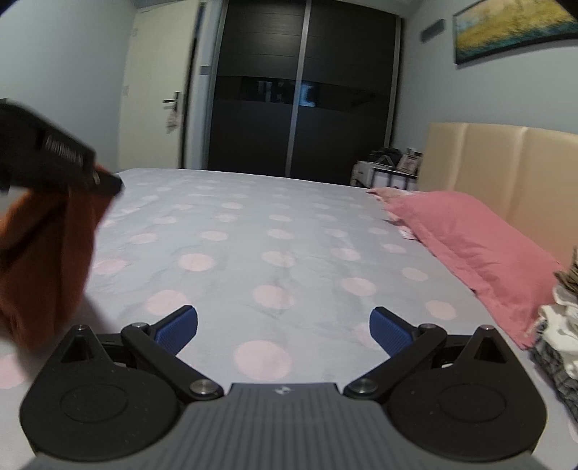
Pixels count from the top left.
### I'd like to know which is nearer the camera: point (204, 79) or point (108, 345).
Point (108, 345).

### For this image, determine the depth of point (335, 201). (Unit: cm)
Approximately 117.3 cm.

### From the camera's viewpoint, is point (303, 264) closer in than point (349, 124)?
Yes.

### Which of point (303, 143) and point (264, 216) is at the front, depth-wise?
Point (264, 216).

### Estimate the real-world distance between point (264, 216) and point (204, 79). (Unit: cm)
Approximately 197.4 cm.

